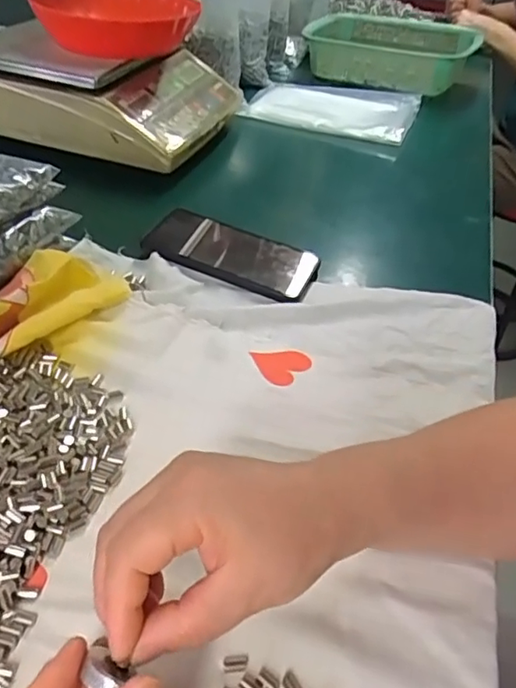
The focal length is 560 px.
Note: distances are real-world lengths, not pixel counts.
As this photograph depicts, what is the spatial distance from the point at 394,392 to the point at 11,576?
0.935 feet

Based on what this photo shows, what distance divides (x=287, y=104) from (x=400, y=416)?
0.63m

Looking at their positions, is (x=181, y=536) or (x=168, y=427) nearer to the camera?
(x=181, y=536)

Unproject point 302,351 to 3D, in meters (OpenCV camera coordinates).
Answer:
(0.036, 0.006, 0.458)

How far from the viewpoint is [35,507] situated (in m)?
0.32

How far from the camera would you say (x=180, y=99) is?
71.5 cm

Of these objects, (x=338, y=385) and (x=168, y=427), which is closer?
(x=168, y=427)

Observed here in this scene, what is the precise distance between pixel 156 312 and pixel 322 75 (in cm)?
75.0

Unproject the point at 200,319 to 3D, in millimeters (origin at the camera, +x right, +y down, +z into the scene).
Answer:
(-48, -21, 471)

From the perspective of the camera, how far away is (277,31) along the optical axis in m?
1.01

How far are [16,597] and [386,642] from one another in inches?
7.52

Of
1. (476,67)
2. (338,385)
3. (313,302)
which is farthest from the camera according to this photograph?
(476,67)

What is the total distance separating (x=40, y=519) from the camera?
1.048ft

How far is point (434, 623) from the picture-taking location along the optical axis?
0.31 metres

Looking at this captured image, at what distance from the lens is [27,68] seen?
0.61 meters

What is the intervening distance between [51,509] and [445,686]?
0.22 metres

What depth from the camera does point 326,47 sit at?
3.205 ft

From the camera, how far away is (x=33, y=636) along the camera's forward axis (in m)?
0.28

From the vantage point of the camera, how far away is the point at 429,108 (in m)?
0.93

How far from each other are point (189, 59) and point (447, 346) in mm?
565

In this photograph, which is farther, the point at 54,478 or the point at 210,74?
the point at 210,74

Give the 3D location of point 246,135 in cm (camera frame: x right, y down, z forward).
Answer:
(-1.7, -31.4, 83.4)

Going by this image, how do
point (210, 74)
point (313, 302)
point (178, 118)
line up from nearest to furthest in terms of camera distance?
1. point (313, 302)
2. point (178, 118)
3. point (210, 74)
